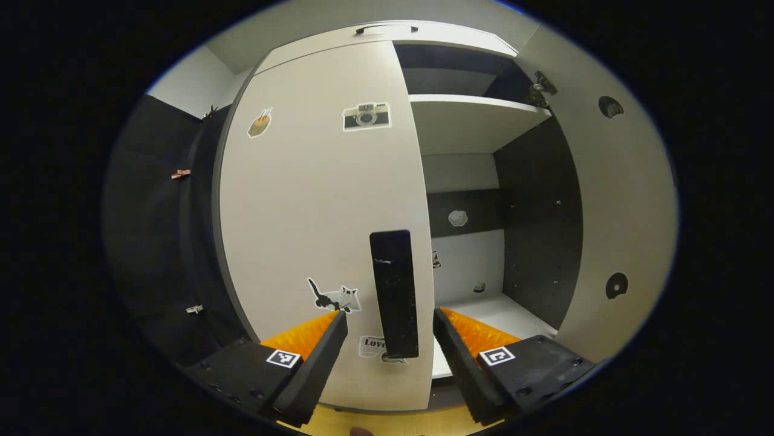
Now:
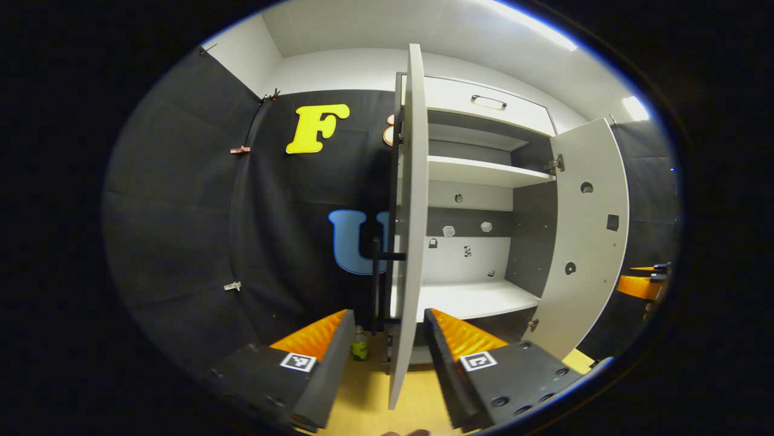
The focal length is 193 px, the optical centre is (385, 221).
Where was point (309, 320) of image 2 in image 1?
hidden
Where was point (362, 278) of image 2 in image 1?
hidden
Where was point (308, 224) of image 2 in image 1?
hidden
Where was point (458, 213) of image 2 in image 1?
hidden
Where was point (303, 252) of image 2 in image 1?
hidden
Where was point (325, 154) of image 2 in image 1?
hidden
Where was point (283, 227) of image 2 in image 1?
hidden
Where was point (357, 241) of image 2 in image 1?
hidden
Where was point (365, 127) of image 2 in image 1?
hidden
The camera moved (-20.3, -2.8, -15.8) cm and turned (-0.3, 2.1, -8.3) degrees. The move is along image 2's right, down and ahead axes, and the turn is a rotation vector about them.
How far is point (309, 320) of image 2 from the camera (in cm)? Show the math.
Match in image 1: hidden, so can't triangulate
Depth ≈ 74.2 cm
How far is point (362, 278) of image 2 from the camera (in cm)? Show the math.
Match in image 1: hidden, so can't triangulate
Depth ≈ 75.6 cm
